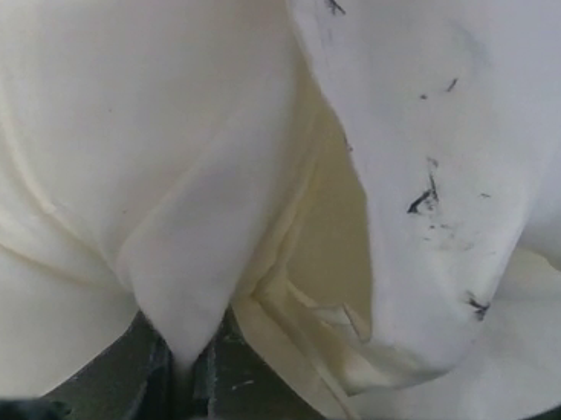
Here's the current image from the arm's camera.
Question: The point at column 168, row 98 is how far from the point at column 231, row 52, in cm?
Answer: It's about 2.2 centimeters.

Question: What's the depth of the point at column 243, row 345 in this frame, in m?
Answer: About 0.103 meters.

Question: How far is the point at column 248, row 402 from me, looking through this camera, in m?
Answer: I'd say 0.079 meters.

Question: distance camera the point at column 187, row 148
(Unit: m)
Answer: Approximately 0.168 meters.

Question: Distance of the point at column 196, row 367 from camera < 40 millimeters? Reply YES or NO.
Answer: NO

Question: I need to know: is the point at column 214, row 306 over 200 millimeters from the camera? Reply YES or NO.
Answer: NO

